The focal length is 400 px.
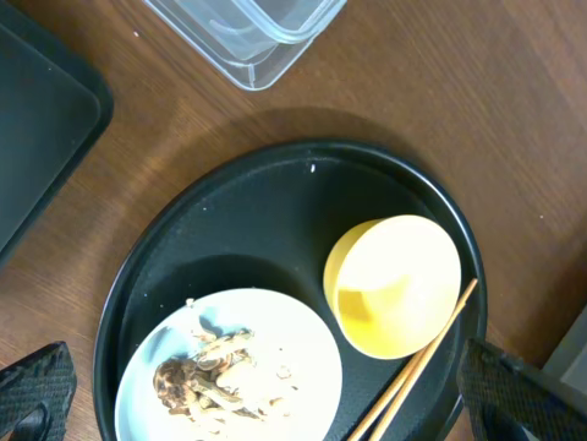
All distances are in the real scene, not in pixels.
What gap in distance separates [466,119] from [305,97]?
171 mm

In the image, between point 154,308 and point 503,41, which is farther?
point 503,41

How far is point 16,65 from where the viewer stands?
0.814ft

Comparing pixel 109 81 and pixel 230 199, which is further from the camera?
pixel 230 199

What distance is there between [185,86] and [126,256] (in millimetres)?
135

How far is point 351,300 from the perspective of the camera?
1.195 ft

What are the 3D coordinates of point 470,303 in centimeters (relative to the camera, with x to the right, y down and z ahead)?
(18.0, 8.4, 41.4)

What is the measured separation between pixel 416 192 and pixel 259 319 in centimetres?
18.3

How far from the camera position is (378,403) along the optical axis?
1.297ft

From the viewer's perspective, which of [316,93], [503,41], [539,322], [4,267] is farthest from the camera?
[539,322]

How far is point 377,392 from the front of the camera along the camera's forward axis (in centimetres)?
39.5

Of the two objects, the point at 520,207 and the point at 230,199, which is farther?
the point at 520,207

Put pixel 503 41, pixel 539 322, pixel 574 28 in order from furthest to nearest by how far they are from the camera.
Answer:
pixel 539 322 > pixel 574 28 > pixel 503 41

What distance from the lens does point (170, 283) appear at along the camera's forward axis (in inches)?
11.96

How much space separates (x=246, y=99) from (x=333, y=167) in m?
0.091

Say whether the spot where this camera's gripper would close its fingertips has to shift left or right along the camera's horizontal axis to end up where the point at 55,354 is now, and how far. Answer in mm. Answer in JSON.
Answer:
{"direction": "left", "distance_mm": 46}

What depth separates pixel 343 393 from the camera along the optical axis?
1.247 feet

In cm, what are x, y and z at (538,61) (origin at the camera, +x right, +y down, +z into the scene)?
(25.1, -16.3, 41.8)

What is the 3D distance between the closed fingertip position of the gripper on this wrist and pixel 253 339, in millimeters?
247

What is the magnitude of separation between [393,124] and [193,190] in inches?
7.45

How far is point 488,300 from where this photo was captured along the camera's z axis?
0.438m

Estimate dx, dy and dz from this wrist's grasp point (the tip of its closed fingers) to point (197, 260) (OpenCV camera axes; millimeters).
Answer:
(-70, -3, 214)

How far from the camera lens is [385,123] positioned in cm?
36.0

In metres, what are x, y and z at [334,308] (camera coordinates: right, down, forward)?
(0.032, 0.069, 0.316)

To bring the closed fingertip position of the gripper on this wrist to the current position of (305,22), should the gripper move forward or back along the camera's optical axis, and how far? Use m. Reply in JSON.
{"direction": "forward", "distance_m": 0.115}

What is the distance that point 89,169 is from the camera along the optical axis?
0.274m

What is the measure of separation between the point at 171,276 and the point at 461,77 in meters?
0.321
